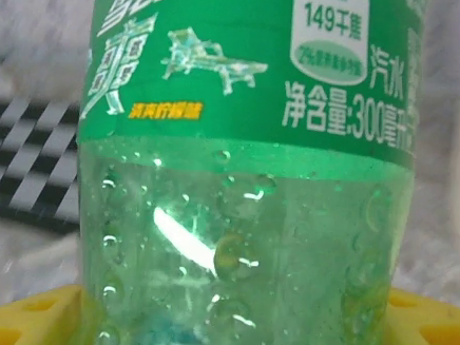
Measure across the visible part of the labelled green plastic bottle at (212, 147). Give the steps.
Actual size ≈ 6.1 cm
Endpoints: (77, 137), (410, 163)
Size in the image = √((410 − 77)² + (163 − 137)²) = 334 px
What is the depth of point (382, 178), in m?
0.069
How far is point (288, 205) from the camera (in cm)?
6.4
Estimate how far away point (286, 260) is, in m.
0.064
